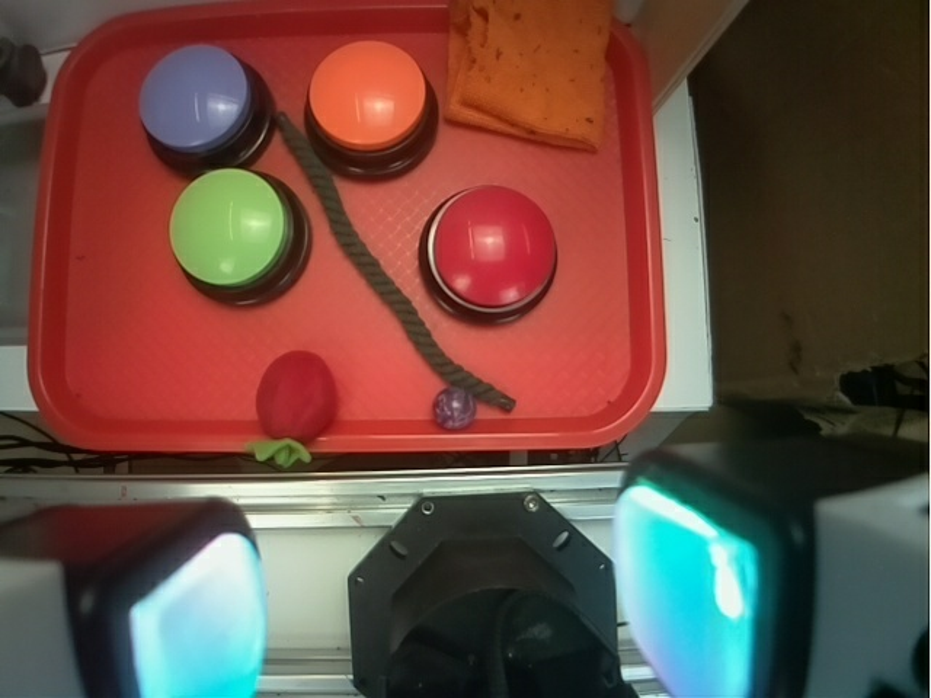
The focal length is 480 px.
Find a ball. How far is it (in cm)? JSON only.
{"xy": [454, 407], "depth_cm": 28.4}
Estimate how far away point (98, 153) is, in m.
0.310
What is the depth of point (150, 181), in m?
0.310
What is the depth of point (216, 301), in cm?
30.4
